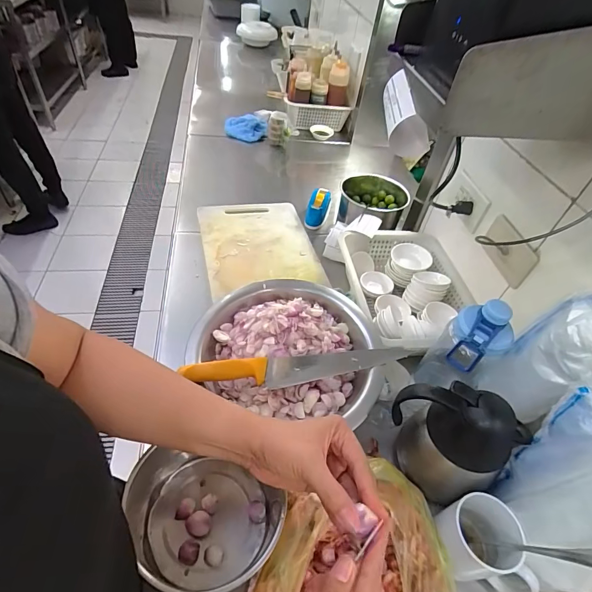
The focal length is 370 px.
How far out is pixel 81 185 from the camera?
243.1 cm

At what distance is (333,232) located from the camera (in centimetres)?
86.3

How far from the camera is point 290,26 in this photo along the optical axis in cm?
211.6

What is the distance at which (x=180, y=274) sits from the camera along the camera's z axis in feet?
2.638

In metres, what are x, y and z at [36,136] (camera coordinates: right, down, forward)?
(-1.367, -0.839, 1.924)

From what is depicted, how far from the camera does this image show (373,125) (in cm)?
131.9

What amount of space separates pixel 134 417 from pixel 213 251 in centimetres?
53.7

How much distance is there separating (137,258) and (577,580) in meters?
2.095

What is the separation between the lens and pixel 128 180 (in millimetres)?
2405

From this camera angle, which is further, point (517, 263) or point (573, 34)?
point (517, 263)

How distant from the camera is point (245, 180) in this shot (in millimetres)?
1383

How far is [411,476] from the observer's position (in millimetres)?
551

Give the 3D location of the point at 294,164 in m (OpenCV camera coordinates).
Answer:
(-0.006, -0.507, 1.413)

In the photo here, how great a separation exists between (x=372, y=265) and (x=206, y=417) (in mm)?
573

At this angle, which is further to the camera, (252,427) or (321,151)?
(321,151)

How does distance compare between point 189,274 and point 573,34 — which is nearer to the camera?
point 573,34

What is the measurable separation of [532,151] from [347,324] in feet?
1.289

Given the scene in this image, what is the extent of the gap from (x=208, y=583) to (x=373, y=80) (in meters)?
1.337

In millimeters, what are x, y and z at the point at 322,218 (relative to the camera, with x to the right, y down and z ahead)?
(69, -201, 956)

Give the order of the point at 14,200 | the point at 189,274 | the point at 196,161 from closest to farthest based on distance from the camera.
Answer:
1. the point at 189,274
2. the point at 196,161
3. the point at 14,200

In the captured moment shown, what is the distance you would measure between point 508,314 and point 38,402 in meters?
0.517

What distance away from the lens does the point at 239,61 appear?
1972 mm

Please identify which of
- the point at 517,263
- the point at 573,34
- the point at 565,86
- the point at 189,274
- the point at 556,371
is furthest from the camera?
the point at 189,274
